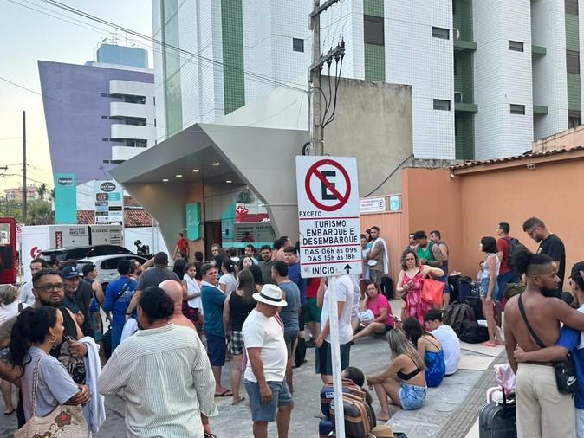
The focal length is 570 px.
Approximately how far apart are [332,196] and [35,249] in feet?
72.0

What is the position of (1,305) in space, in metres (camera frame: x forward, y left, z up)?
(6.85, 3.48, -1.03)

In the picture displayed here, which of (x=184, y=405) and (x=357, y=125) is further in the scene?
(x=357, y=125)

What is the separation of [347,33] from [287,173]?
36.0 ft

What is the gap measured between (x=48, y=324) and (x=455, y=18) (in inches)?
1218

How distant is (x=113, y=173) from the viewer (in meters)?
23.4

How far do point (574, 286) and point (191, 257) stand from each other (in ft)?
74.6

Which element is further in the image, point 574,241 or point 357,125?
point 357,125

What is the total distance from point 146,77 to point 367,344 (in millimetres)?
70393

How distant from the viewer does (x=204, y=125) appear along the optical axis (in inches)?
616

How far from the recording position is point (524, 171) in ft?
41.0

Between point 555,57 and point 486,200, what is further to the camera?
point 555,57

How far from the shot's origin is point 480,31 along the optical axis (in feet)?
98.2

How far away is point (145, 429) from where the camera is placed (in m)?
3.40

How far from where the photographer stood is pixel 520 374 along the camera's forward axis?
3.86 meters

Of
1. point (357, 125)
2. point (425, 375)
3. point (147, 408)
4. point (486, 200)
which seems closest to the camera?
point (147, 408)

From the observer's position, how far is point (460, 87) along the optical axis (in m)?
30.5

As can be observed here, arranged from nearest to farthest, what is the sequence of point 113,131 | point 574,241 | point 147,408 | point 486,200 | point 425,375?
point 147,408, point 425,375, point 574,241, point 486,200, point 113,131

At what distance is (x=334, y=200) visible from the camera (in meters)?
4.27

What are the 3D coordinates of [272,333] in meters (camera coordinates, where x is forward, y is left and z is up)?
(4.94, 0.17, -0.99)

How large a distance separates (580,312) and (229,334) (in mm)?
4549

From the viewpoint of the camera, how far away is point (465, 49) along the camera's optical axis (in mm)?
29989

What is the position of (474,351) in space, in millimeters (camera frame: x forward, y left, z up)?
(8800, -2813, -2053)
